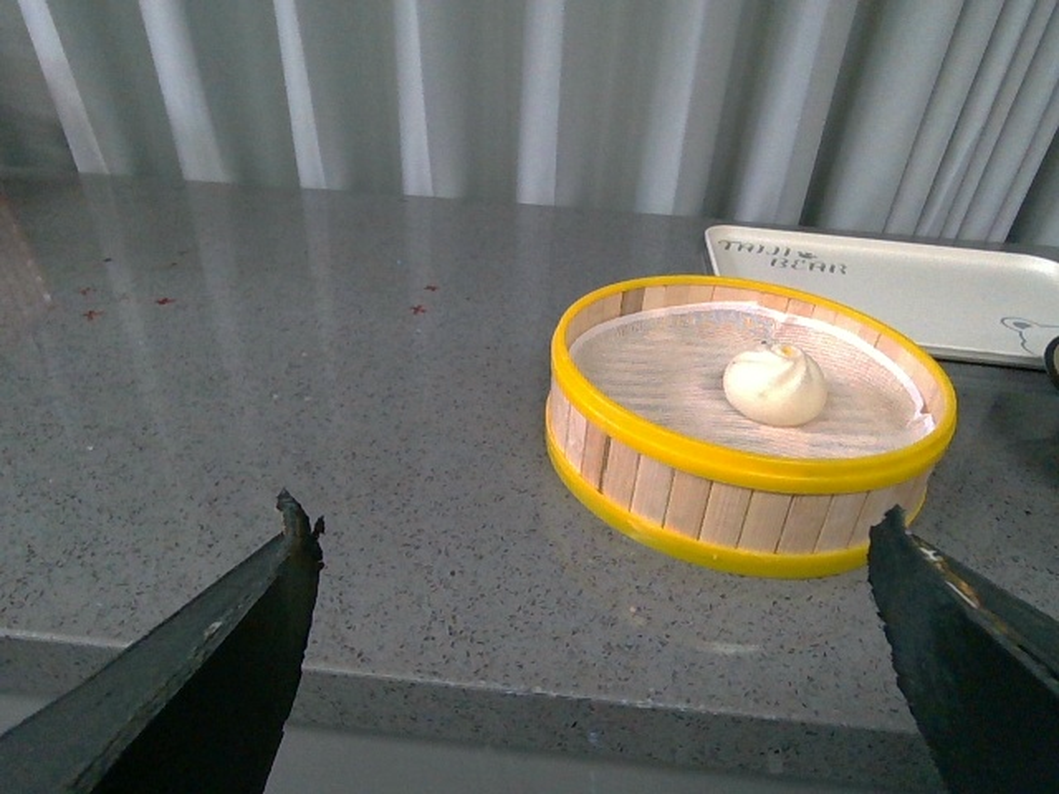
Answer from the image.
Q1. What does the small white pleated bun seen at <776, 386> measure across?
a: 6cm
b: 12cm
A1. a: 6cm

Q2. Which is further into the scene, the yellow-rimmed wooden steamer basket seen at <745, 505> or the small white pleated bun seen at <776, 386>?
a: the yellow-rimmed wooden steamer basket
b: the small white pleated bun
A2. b: the small white pleated bun

